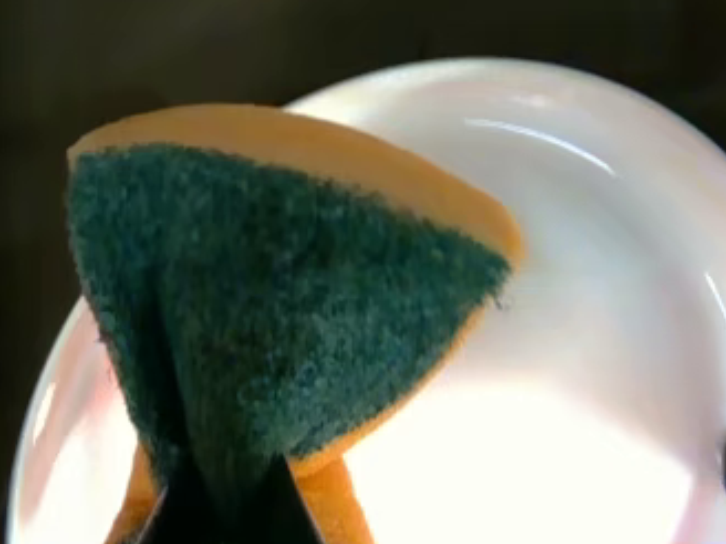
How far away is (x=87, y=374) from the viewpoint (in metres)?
0.147

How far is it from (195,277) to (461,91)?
0.295ft

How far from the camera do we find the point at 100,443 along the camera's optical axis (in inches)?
5.98

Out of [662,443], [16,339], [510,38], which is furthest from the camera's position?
[662,443]

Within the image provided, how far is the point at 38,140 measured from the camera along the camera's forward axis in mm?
135

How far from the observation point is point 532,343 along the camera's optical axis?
183 mm

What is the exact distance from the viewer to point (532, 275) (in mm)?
179

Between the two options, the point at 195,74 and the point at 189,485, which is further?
the point at 195,74

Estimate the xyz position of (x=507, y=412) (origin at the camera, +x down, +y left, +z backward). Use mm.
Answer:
(34, -34, -184)

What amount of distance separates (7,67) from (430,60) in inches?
3.57

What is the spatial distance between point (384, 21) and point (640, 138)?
0.207 feet

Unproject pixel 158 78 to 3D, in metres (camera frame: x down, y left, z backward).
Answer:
(-0.040, 0.042, -0.142)

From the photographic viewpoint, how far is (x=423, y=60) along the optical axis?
0.534 feet

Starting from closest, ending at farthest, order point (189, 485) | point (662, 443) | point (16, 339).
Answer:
point (189, 485) → point (16, 339) → point (662, 443)

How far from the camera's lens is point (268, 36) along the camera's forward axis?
0.149 metres

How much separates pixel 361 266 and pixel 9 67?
88mm

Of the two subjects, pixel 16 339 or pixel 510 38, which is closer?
pixel 16 339

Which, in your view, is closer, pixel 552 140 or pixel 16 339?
pixel 16 339

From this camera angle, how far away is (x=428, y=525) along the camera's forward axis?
0.182m

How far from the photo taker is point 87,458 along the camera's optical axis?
15.1 centimetres

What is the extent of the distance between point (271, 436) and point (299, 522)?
0.017m

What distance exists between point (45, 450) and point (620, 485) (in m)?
0.143

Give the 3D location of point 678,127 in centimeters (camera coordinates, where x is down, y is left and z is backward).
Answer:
(-3.2, -6.8, -16.9)
